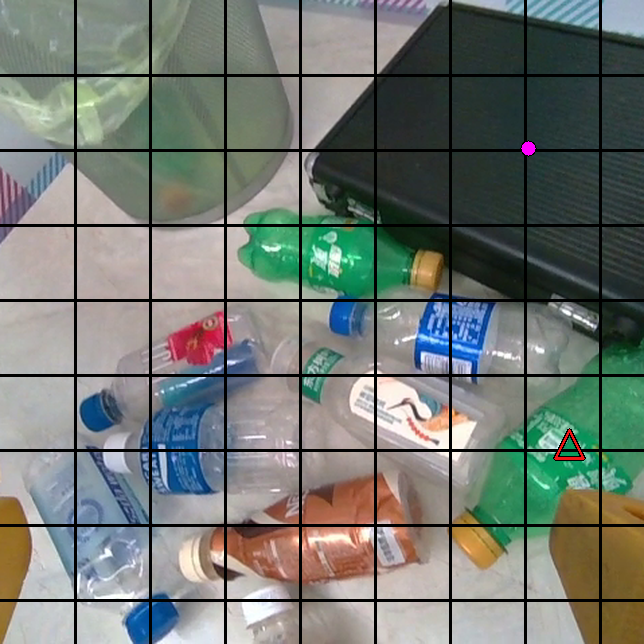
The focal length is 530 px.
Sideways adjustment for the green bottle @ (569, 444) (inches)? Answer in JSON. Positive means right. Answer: {"right_in": 6.1}
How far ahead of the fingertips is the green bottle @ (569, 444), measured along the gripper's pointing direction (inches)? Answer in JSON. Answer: {"answer_in": 6.2}
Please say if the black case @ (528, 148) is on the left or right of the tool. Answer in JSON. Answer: {"answer": "right"}
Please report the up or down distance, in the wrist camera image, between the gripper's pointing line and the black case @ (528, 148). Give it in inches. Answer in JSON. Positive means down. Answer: {"down_in": -0.8}
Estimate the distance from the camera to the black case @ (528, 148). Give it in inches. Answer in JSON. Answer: {"answer_in": 14.5}
